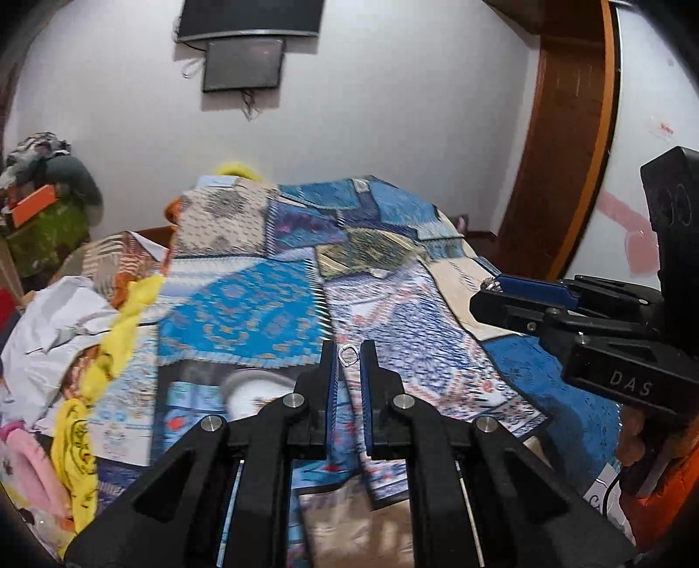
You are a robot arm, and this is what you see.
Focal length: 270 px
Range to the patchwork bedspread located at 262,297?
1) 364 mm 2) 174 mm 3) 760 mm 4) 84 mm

1) 364 mm

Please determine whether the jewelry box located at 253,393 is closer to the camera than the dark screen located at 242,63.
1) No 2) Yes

2) Yes

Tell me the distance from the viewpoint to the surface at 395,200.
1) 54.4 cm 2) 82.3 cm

2) 82.3 cm

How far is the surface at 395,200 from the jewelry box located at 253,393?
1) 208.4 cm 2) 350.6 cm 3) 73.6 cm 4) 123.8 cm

3) 73.6 cm

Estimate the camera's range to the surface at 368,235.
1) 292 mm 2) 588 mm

2) 588 mm

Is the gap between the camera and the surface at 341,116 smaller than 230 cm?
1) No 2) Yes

2) Yes

